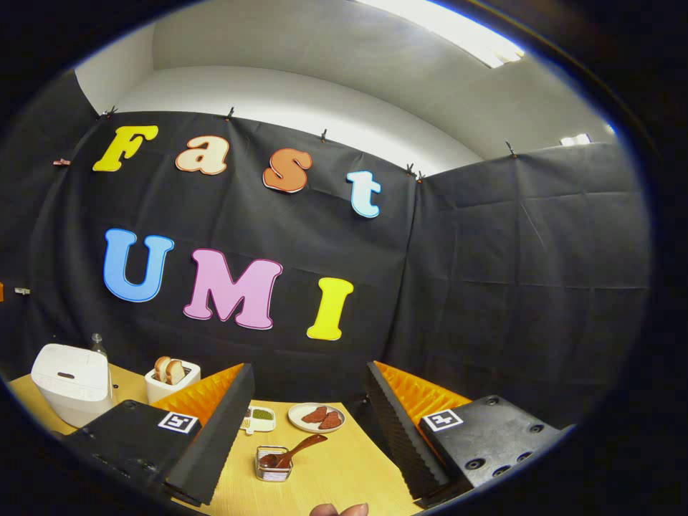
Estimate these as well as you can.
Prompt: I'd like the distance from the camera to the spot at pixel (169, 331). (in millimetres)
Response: ~650 millimetres.

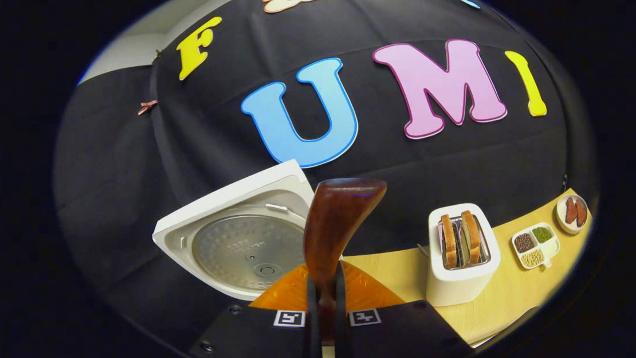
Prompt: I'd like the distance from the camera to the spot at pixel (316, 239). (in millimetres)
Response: ~82 millimetres.

